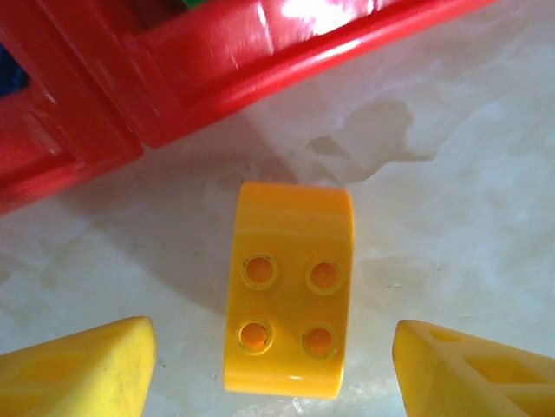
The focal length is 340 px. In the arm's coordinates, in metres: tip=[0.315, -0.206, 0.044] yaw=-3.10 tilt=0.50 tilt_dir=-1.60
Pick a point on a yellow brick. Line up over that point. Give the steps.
Yellow brick: at (289, 295)
Spot straight below the gripper: (274, 336)
Offset right in the picture: about 0.004 m
Offset up in the picture: about 0.013 m
Picture right, in the arm's axes = (cos(yaw), sin(yaw)) = (cos(-3.10), sin(-3.10)) = (-0.999, -0.042)
Picture up, in the arm's axes = (-sin(yaw), cos(yaw)) = (0.042, -0.999)
Move = offset right * picture right + offset up * picture up = 0.004 * (-0.999, -0.042) + 0.013 * (0.042, -0.999) = (-0.003, -0.013) m
New position = tip + move = (0.315, -0.206) + (-0.003, -0.013) = (0.312, -0.219) m
Length of the move = sqrt((-0.003)^2 + (-0.013)^2) = 0.013 m
Lined up already (within 0.02 m)? 0.013 < 0.02, so yes
